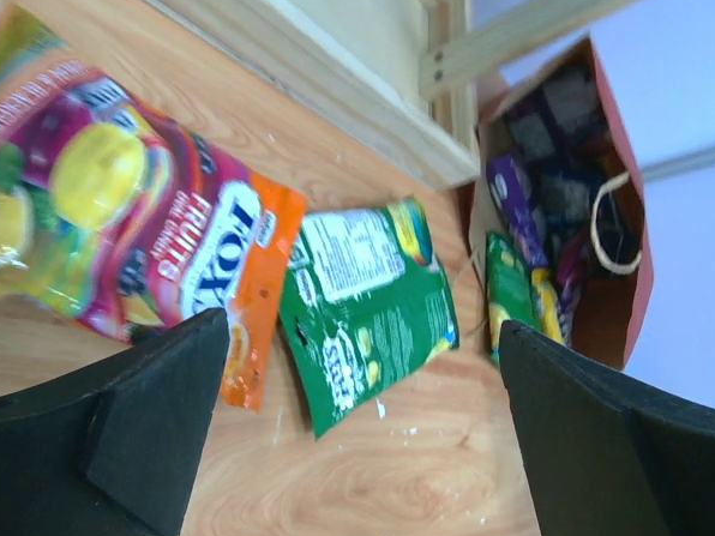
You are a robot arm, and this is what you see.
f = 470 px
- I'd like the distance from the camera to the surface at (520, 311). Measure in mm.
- 479mm.
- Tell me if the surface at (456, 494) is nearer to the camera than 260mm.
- No.
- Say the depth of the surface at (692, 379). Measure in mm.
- 767mm.
